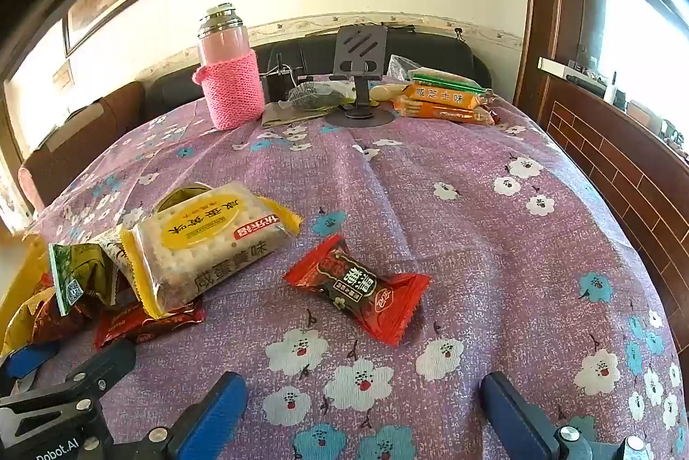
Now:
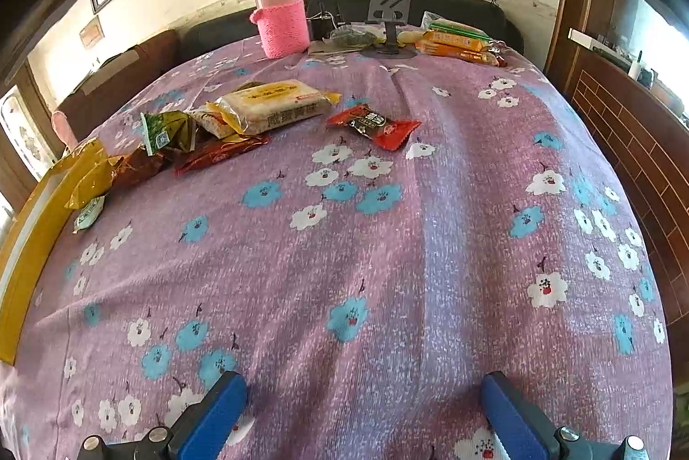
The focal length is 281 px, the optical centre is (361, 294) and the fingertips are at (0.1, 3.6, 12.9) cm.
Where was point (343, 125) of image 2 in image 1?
[309, 290]
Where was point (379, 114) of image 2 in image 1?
[364, 267]
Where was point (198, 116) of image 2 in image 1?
[113, 252]
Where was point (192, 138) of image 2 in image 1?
[112, 284]
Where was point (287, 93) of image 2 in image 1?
[223, 220]
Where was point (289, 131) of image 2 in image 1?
[231, 290]
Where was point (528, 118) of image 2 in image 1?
[570, 236]
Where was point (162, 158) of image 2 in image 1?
[81, 314]
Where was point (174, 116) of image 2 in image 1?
[84, 254]
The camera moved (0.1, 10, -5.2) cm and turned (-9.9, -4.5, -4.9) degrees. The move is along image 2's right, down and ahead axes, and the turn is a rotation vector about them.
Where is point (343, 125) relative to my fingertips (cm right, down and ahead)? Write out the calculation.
Same point in image 1: (309, 290)
Lens distortion: too large to triangulate
Estimated depth ≈ 19.2 cm
Right of the camera ≈ -1.4 cm
Down from the camera ≈ -13.3 cm
From the fingertips = (right, down, depth) - fingertips = (-1.4, -13.3, 19.2) - (0.1, 3.6, 12.9) = (-1.5, -16.9, 6.3) cm
Is that point where the fingertips would close? no
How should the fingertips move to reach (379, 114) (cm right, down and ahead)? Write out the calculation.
Same point in image 1: (364, 267)
Lens distortion: too large to triangulate
Estimated depth ≈ 17.7 cm
Right of the camera ≈ 1.3 cm
Down from the camera ≈ -13.4 cm
From the fingertips = (right, down, depth) - fingertips = (1.3, -13.4, 17.7) - (0.1, 3.6, 12.9) = (1.2, -17.0, 4.8) cm
Is that point where the fingertips would close? no
